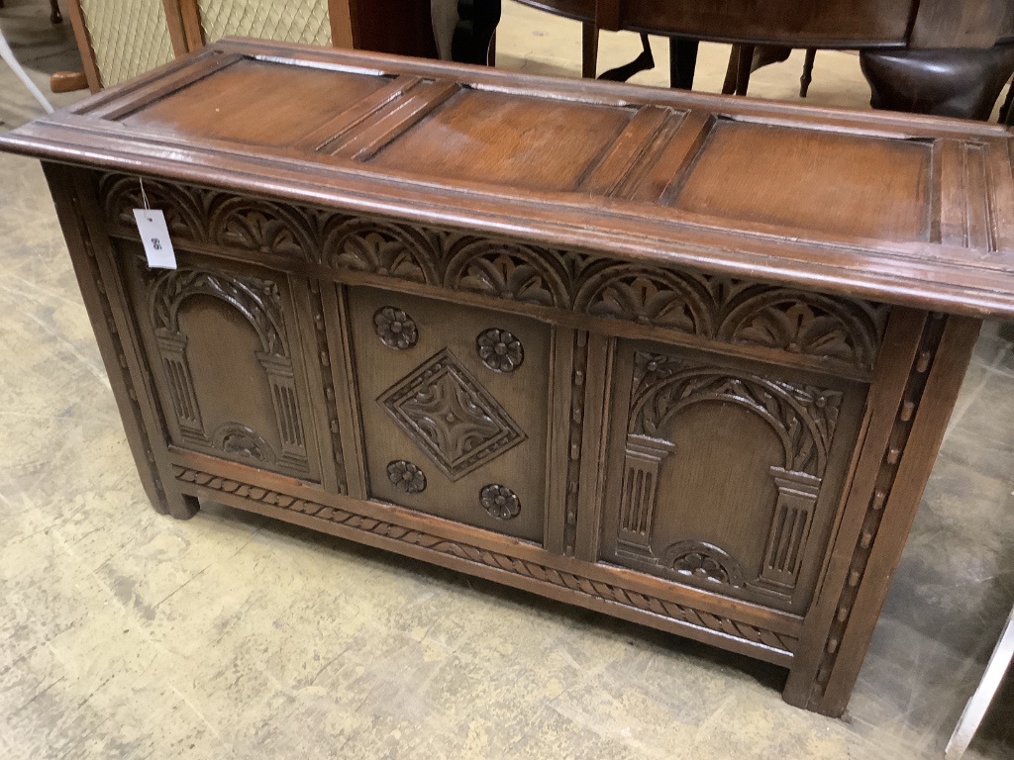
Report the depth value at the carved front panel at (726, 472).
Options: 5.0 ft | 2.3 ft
5.0 ft
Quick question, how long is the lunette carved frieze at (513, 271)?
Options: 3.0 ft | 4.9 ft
3.0 ft
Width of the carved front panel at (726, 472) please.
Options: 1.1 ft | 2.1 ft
1.1 ft
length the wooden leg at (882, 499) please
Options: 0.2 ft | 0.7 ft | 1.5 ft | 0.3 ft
1.5 ft
